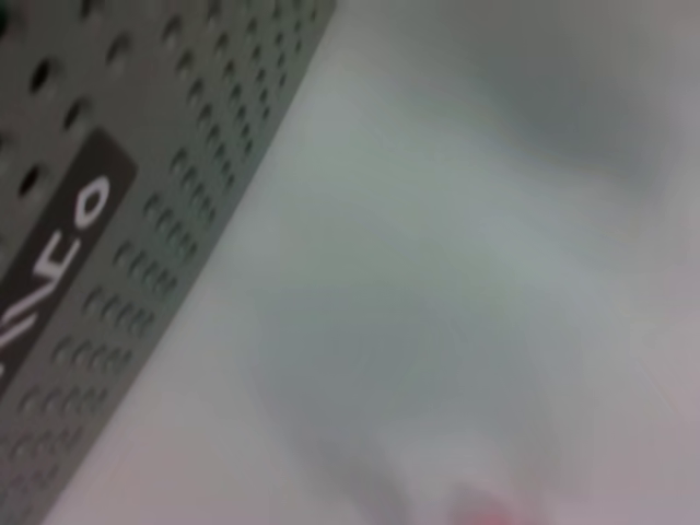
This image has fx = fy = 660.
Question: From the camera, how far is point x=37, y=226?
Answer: Approximately 92 millimetres.

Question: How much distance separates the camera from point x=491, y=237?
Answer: About 211 millimetres from the camera.

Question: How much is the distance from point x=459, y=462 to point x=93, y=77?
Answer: That's roughly 155 millimetres.

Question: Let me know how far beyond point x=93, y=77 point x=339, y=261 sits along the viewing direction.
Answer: By about 120 millimetres.

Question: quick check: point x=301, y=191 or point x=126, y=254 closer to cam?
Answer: Point x=126, y=254 is in front.

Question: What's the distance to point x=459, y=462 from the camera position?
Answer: I'd estimate 199 millimetres.

